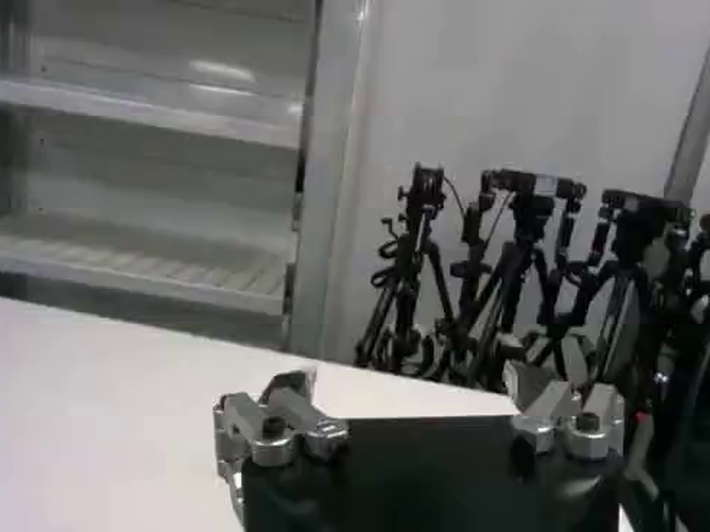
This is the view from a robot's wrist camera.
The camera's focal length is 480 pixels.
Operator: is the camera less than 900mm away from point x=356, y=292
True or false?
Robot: false
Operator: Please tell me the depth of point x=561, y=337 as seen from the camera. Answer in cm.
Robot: 122.9cm
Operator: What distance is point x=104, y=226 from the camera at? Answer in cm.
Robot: 147.9cm
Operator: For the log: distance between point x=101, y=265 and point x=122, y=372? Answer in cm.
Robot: 65.9cm
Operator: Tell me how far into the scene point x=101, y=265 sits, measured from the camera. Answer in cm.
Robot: 117.7cm
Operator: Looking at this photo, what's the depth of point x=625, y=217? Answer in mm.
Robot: 1093mm
